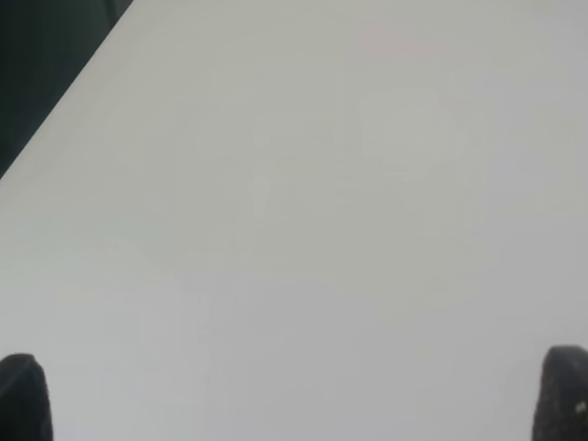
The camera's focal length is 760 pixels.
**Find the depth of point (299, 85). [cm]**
55.2 cm

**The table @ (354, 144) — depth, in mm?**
520 mm

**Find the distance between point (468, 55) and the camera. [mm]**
584 mm

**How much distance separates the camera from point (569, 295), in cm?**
45.7 cm

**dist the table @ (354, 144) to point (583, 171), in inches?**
5.9 in

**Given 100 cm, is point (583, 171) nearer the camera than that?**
yes

